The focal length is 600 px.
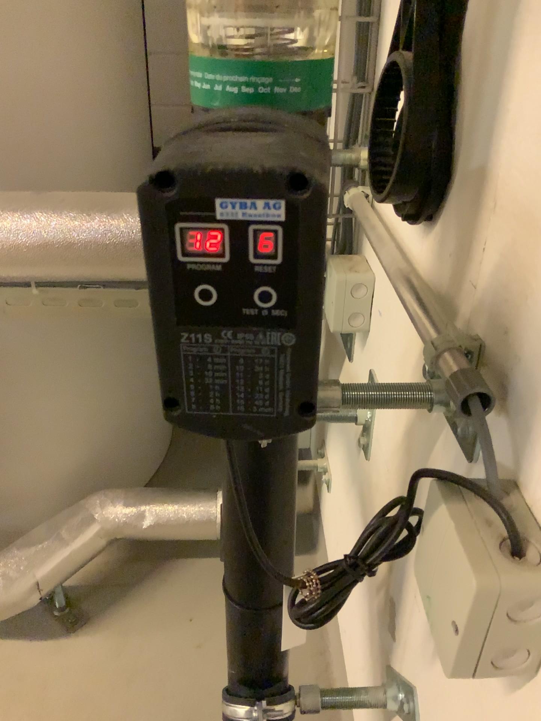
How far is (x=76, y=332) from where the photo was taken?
1169mm

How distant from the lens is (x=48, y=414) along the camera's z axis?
3.90 feet

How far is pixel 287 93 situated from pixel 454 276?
0.20 m

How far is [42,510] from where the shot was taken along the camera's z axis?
4.15 ft

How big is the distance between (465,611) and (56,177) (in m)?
0.96

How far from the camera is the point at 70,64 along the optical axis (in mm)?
994

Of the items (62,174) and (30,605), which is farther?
(30,605)

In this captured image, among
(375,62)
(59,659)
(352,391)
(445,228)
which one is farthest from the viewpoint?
(59,659)

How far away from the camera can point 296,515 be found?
1462 mm

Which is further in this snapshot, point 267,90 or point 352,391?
point 352,391

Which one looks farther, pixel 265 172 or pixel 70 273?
pixel 70 273

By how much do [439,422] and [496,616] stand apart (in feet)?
0.70

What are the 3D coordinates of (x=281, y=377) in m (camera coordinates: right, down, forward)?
(0.01, 0.01, 0.26)

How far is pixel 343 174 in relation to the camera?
707mm

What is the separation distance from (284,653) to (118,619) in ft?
2.08

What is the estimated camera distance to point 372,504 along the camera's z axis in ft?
2.58

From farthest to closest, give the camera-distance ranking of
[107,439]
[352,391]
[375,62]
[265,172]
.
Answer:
[107,439] > [375,62] > [352,391] > [265,172]

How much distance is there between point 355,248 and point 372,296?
7 centimetres

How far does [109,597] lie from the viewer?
1.21 meters

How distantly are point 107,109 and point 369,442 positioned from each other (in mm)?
777

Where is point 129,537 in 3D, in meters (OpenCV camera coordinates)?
(-0.28, 0.38, 1.22)

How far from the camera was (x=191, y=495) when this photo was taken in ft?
3.92

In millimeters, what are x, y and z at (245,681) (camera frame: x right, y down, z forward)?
(-23, 312, 571)
